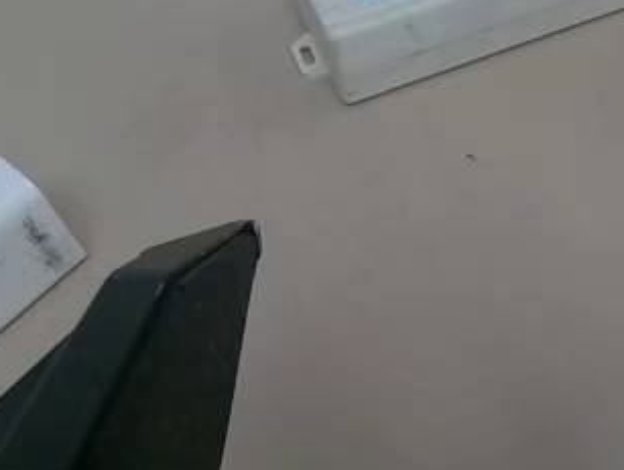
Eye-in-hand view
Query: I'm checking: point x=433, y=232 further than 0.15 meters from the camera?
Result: yes
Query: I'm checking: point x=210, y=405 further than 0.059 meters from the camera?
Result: yes
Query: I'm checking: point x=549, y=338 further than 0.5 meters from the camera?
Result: no
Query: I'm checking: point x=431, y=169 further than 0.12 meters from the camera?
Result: yes
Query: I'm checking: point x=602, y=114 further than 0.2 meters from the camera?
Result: yes
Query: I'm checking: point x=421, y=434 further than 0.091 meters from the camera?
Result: yes
